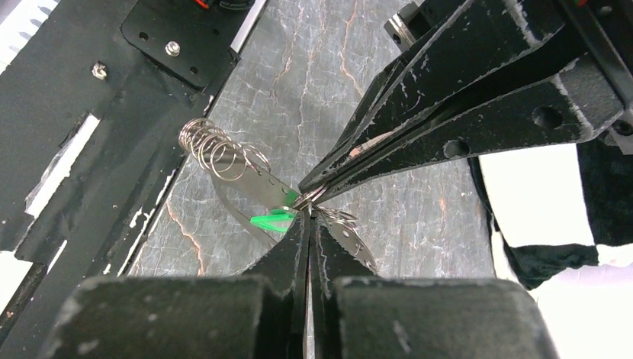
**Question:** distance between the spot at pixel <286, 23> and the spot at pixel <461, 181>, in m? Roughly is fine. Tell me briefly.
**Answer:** Best guess: 0.34 m.

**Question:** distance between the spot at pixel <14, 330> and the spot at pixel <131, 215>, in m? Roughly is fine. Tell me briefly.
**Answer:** Best guess: 0.09 m.

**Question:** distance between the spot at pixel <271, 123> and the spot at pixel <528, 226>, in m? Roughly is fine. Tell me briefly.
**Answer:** Best guess: 0.41 m.

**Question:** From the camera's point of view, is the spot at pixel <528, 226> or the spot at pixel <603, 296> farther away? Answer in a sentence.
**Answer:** That's the spot at pixel <603, 296>.

